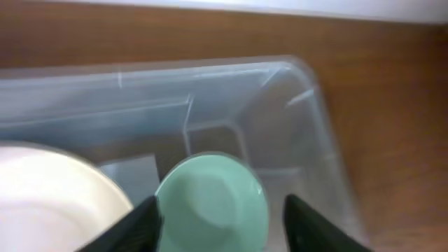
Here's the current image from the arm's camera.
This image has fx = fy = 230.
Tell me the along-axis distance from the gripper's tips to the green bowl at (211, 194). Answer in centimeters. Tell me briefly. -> Roughly 11.8 cm.
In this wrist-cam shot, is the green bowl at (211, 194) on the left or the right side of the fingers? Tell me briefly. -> Going by the photo, left.
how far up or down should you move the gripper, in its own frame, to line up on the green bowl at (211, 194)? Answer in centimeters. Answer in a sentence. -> The gripper should go 10.3 cm down.
